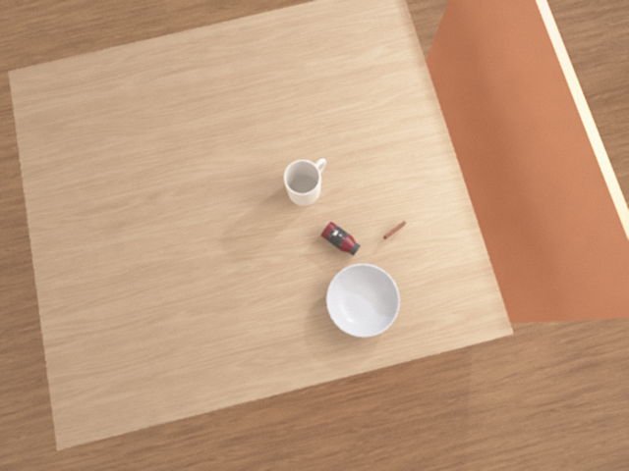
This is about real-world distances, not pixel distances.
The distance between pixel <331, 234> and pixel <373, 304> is 7.5 inches.
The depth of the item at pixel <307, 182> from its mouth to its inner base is 3.8 inches.
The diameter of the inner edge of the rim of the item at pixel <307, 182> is 3.0 inches.
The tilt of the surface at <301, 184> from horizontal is 0°.
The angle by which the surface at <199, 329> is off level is 0°.
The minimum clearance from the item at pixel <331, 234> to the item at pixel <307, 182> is 2.6 inches.
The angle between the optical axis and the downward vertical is 11°.
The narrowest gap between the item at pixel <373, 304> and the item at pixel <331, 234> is 1.1 inches.
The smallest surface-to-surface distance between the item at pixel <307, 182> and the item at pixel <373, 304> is 7.1 inches.
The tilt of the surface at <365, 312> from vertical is 89°.
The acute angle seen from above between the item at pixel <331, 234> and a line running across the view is 37°.
